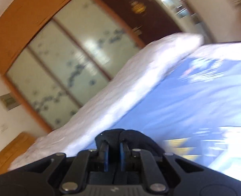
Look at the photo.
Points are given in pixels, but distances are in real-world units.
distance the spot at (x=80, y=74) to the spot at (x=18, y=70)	1.17m.
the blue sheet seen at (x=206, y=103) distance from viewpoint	0.42m.
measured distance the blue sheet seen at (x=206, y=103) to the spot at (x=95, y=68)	1.96m.
